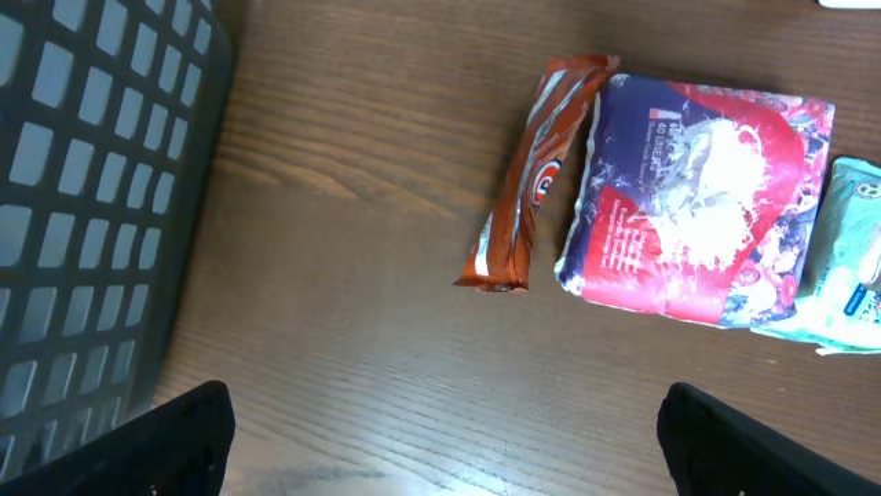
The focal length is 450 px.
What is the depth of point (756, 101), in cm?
24.5
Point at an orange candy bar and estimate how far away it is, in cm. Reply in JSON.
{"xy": [537, 171], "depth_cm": 28.9}
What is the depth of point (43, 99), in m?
0.195
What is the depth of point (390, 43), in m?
0.337
